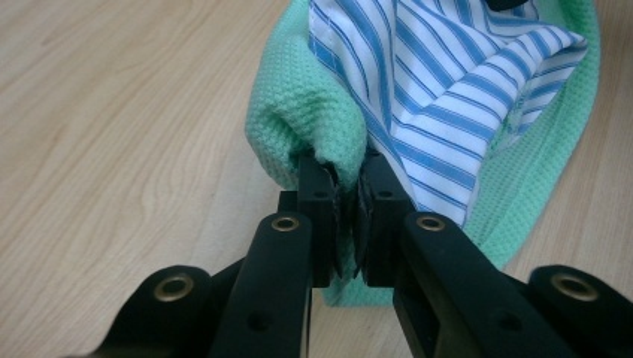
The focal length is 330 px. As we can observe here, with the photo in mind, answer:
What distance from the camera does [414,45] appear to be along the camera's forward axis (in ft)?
0.395

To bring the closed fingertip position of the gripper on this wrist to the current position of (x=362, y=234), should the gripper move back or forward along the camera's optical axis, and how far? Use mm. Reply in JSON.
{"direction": "back", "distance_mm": 25}

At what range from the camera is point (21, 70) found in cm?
20.9

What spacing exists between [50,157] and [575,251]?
0.278 meters

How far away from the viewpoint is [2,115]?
0.194m

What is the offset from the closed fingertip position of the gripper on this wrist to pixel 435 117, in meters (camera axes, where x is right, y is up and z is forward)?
(0.031, 0.024, 0.001)

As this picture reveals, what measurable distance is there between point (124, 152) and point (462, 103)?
0.173 m

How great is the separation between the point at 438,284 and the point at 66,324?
6.59 inches

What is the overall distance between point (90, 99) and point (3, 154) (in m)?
0.054

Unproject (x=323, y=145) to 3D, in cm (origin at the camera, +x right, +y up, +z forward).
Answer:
(0.2, 1.0, 9.2)

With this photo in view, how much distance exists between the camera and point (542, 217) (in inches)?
6.23

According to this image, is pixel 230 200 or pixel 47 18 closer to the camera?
pixel 230 200

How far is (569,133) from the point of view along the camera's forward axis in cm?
16.7

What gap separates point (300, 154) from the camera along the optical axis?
0.101 metres

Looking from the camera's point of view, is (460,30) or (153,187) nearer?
(460,30)

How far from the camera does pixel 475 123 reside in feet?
0.353

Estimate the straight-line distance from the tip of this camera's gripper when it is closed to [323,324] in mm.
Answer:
68

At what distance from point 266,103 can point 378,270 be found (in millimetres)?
55

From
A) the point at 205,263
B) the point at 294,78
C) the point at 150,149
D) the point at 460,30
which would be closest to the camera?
the point at 294,78

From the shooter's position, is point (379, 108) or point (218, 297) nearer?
point (218, 297)

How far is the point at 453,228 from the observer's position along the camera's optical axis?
72mm

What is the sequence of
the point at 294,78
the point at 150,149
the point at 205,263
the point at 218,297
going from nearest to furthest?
the point at 218,297, the point at 294,78, the point at 205,263, the point at 150,149

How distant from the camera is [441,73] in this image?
0.121 metres

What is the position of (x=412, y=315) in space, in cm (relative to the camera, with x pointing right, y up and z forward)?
(2.1, -3.0, 7.2)

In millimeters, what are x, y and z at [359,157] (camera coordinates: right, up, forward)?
(12, 6, 94)

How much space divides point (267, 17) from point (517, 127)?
0.556ft

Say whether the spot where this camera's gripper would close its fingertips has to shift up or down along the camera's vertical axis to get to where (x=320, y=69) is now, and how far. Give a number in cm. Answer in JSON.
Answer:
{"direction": "up", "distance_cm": 3.4}
